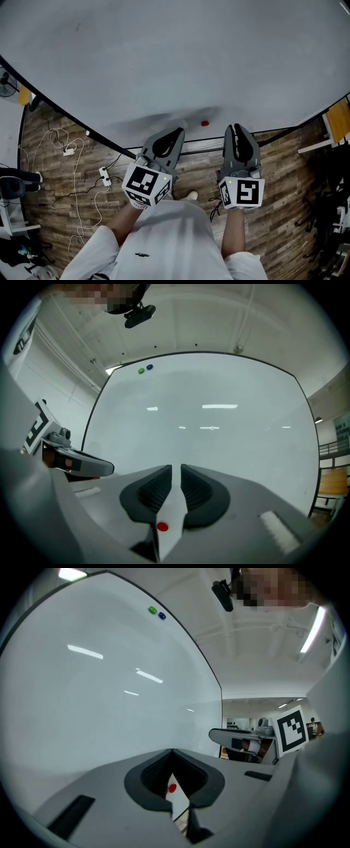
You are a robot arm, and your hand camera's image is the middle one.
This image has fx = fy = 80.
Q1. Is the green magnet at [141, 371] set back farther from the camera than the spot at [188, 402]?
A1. Yes.

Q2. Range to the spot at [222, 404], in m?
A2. 0.198 m.

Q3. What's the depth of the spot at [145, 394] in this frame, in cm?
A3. 25.0 cm.

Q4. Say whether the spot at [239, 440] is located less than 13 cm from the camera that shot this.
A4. No.

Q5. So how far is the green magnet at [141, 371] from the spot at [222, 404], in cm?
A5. 32.3 cm.

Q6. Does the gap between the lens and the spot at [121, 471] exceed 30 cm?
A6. No.

